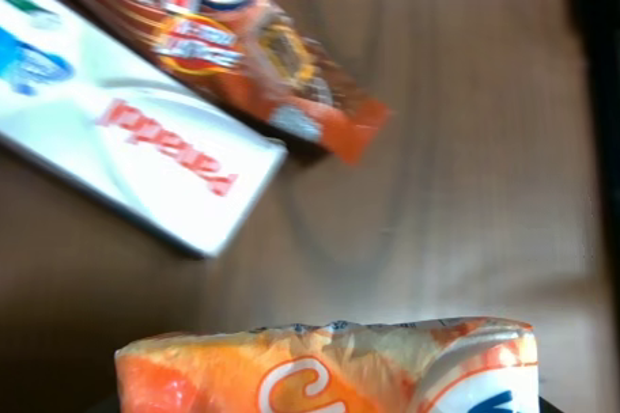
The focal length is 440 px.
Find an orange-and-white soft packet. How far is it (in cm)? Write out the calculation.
Position in the image: (341, 405)
Opposite edges: (121, 403), (537, 403)
Apparent size = 537 - 121 = 416 px
Physical size ≈ 7.0 cm
Depth = focal length * physical size / apparent size = 440 * 7.0 / 416 = 7.4 cm
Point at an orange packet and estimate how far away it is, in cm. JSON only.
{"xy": [227, 45], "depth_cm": 17.1}
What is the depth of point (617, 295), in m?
0.25
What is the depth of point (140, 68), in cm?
15.7
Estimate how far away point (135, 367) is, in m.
0.07
